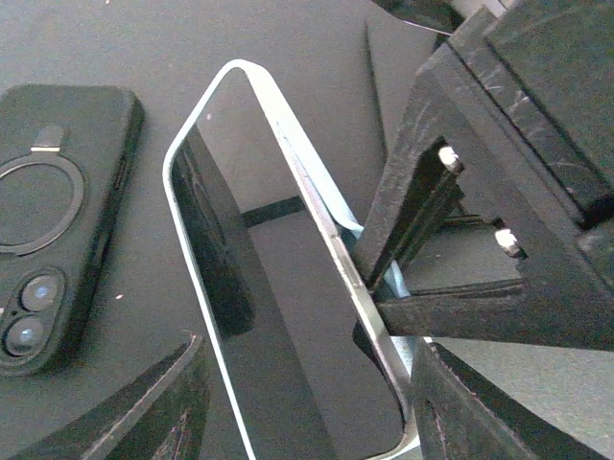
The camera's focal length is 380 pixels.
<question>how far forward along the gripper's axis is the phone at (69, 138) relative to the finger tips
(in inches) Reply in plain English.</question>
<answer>The forward distance from the fingertips along the tool axis to the phone at (69, 138) is 4.7 inches.</answer>
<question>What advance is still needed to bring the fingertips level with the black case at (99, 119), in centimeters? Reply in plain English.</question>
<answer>Along the gripper's pointing direction, the black case at (99, 119) lies ahead of the fingertips by 12.8 centimeters.</answer>
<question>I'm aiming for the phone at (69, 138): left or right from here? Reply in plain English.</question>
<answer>Horizontally, the phone at (69, 138) is offset from the gripper to the left.</answer>
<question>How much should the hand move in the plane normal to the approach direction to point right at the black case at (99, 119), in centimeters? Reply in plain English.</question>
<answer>The sideways and vertical offset from the gripper's axis to the black case at (99, 119) is 11.2 centimeters to the left and 4.0 centimeters up.</answer>
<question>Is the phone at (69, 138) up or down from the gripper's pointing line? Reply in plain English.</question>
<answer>In the gripper's own frame, pointing straight at the phone at (69, 138) requires the gripper to move up.</answer>
